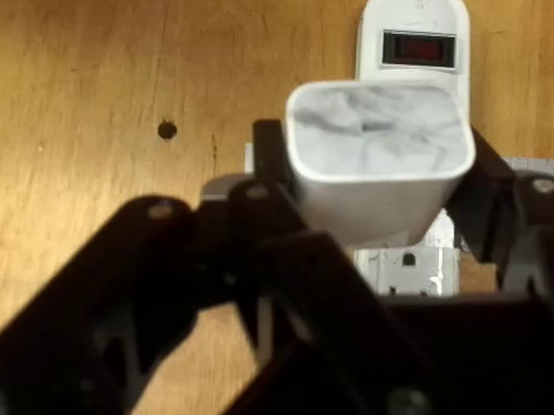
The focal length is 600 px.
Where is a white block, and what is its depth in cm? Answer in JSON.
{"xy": [377, 131], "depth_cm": 14.2}
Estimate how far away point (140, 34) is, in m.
0.315
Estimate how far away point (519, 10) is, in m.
0.309
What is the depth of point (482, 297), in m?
0.097
